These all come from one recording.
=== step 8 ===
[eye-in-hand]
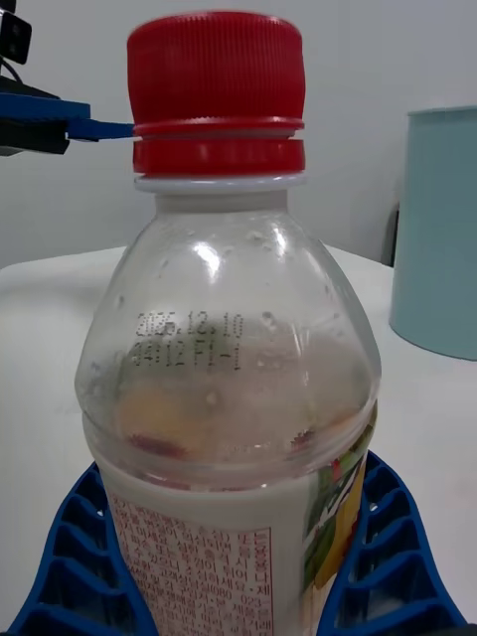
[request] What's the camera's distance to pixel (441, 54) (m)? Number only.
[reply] 1.64
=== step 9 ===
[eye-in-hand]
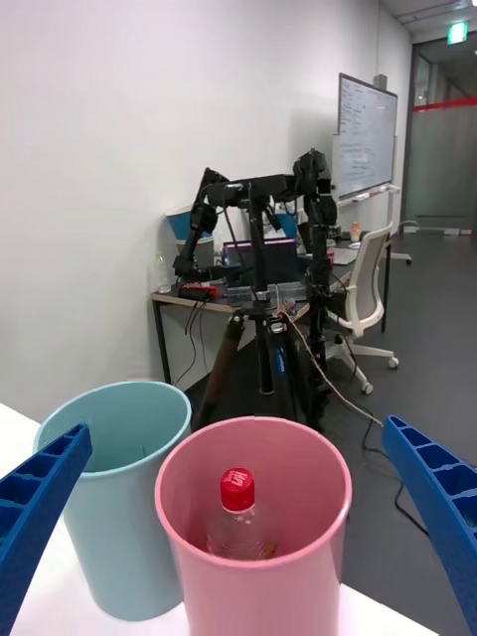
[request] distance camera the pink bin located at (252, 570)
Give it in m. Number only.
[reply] 0.26
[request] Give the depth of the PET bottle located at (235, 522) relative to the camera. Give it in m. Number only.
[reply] 0.34
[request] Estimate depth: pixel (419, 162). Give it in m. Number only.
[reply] 5.82
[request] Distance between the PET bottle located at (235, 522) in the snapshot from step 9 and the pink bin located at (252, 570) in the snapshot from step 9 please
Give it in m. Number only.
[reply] 0.09
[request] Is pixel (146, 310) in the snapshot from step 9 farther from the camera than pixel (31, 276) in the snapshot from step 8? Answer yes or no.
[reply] yes
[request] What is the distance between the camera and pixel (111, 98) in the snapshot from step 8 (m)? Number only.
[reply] 1.15
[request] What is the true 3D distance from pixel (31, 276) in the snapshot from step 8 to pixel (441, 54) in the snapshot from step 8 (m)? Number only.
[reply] 1.88
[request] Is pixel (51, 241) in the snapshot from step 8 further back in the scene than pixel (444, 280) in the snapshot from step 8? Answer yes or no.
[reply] yes
